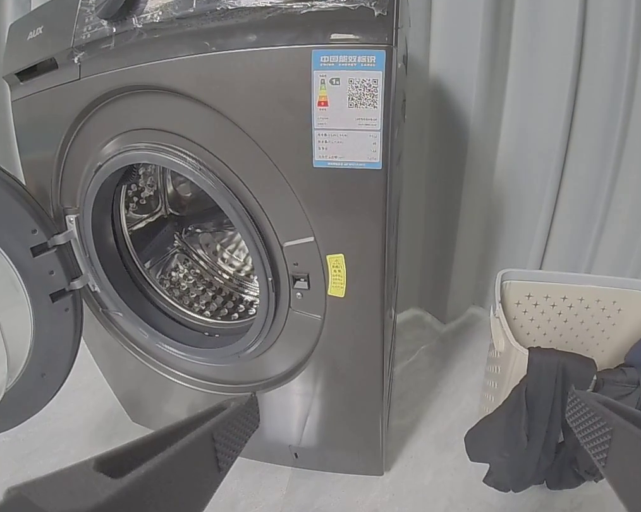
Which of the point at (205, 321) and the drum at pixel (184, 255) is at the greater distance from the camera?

drum at pixel (184, 255)

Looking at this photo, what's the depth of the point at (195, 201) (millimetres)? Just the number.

756

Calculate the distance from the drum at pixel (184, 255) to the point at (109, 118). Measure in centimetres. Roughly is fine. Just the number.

45

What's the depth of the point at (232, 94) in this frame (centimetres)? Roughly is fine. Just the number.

31

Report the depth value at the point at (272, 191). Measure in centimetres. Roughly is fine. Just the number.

35

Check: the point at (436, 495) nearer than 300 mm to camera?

No.

